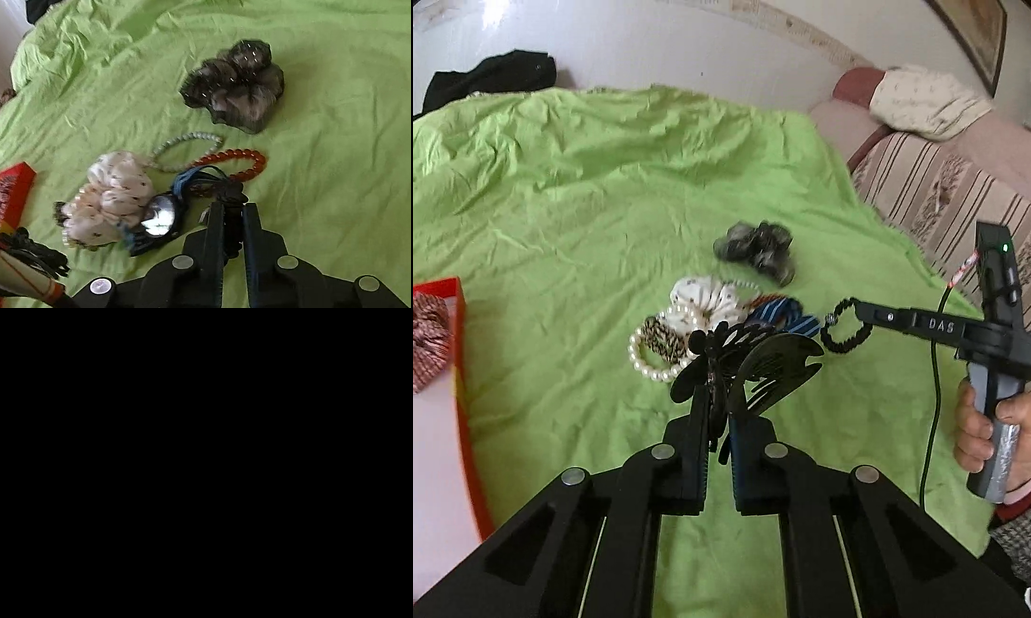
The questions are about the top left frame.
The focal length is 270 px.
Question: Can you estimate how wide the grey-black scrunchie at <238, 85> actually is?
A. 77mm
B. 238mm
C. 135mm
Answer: A

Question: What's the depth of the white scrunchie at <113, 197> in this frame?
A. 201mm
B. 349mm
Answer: A

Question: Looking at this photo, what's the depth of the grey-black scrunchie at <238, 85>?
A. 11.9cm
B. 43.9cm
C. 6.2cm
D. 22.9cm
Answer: D

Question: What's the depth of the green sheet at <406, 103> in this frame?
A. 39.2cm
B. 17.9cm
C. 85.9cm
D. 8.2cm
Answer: B

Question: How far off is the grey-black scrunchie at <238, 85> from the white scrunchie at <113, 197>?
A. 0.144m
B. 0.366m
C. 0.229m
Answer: A

